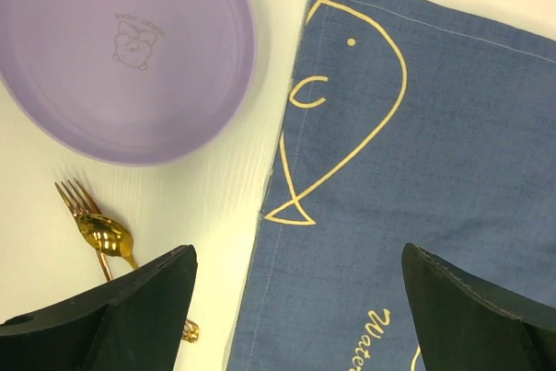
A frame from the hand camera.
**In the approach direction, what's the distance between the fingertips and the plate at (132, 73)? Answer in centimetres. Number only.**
20.0

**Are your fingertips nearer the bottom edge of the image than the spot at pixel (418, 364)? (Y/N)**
N

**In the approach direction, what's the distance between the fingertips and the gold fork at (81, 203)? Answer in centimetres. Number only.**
12.5

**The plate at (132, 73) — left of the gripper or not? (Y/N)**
Y

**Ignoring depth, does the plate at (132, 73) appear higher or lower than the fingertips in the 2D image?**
higher

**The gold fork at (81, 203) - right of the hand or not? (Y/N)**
N

